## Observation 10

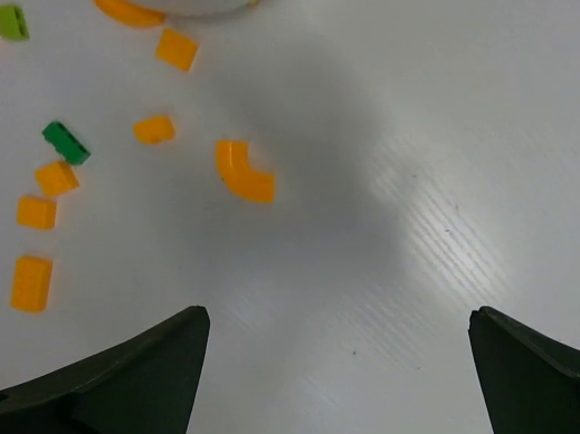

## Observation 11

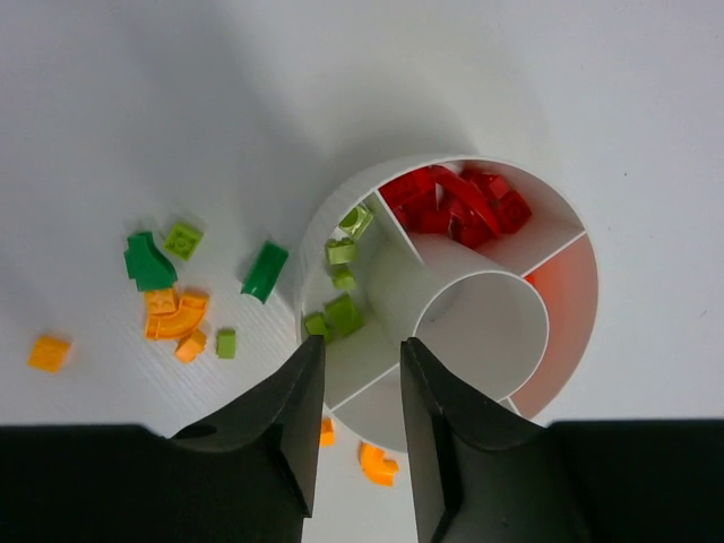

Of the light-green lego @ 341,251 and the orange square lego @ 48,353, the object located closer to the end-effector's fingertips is the light-green lego.
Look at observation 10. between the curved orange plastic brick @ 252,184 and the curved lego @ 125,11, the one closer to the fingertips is the curved orange plastic brick.
